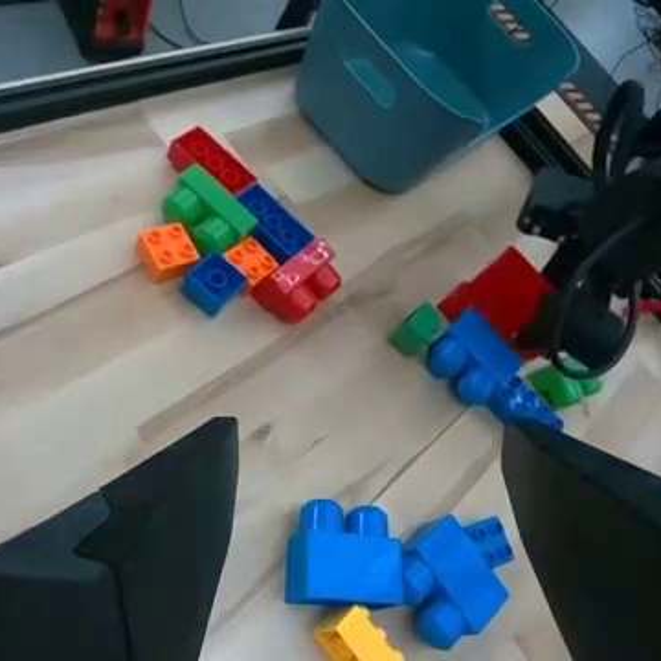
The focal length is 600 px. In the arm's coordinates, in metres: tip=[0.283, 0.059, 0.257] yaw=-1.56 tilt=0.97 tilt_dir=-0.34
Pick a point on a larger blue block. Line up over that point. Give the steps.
Larger blue block: pixel (454, 590)
Going straight down, the gripper lands at: (115, 603)
Gap right in the image ≈ 0.197 m
Gap up in the image ≈ 0.014 m
Image right, in the arm's axes = (cos(yaw), sin(yaw)) = (cos(-1.56), sin(-1.56)) = (0.011, -1.000)
Image up, in the arm's axes = (-sin(yaw), cos(yaw)) = (1.000, 0.011)
Move = gap right * image right + gap up * image up = 0.197 * (0.011, -1.000) + 0.014 * (1.000, 0.011) = (0.016, -0.197) m
Goal = tip + move = (0.283, 0.059) + (0.016, -0.197) = (0.299, -0.138) m
Length of the move = sqrt(0.016^2 + (-0.197)^2) = 0.198 m
Lined up already (within 0.02 m)? 0.198 >= 0.02, so no
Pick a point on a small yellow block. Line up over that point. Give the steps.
Small yellow block: pixel (357, 632)
Going straight down, the gripper lands at: (115, 603)
Gap right in the image ≈ 0.128 m
Gap up in the image ≈ -0.012 m
Image right, in the arm's axes = (cos(yaw), sin(yaw)) = (cos(-1.56), sin(-1.56)) = (0.011, -1.000)
Image up, in the arm's axes = (-sin(yaw), cos(yaw)) = (1.000, 0.011)
Move = gap right * image right + gap up * image up = 0.128 * (0.011, -1.000) + (-0.012) * (1.000, 0.011) = (-0.011, -0.128) m
Goal = tip + move = (0.283, 0.059) + (-0.011, -0.128) = (0.272, -0.069) m
Length of the move = sqrt((-0.011)^2 + (-0.128)^2) = 0.128 m
Lined up already (within 0.02 m)? 0.128 >= 0.02, so no
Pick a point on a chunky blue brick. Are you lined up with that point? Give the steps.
Chunky blue brick: pixel (344, 559)
Going straight down, the gripper lands at: (115, 603)
Gap right in the image ≈ 0.120 m
Gap up in the image ≈ 0.027 m
Image right, in the arm's axes = (cos(yaw), sin(yaw)) = (cos(-1.56), sin(-1.56)) = (0.011, -1.000)
Image up, in the arm's axes = (-sin(yaw), cos(yaw)) = (1.000, 0.011)
Move = gap right * image right + gap up * image up = 0.120 * (0.011, -1.000) + 0.027 * (1.000, 0.011) = (0.028, -0.120) m
Goal = tip + move = (0.283, 0.059) + (0.028, -0.120) = (0.311, -0.061) m
Length of the move = sqrt(0.028^2 + (-0.120)^2) = 0.123 m
Lined up (within 0.02 m)? 0.123 >= 0.02, so no
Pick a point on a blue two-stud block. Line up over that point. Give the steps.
Blue two-stud block: pixel (213, 281)
Going straight down, the gripper lands at: (115, 603)
Gap right in the image ≈ 0.028 m
Gap up in the image ≈ 0.205 m
Image right, in the arm's axes = (cos(yaw), sin(yaw)) = (cos(-1.56), sin(-1.56)) = (0.011, -1.000)
Image up, in the arm's axes = (-sin(yaw), cos(yaw)) = (1.000, 0.011)
Move = gap right * image right + gap up * image up = 0.028 * (0.011, -1.000) + 0.205 * (1.000, 0.011) = (0.205, -0.026) m
Goal = tip + move = (0.283, 0.059) + (0.205, -0.026) = (0.488, 0.033) m
Length of the move = sqrt(0.205^2 + (-0.026)^2) = 0.207 m
Lined up already (within 0.02 m)? 0.207 >= 0.02, so no
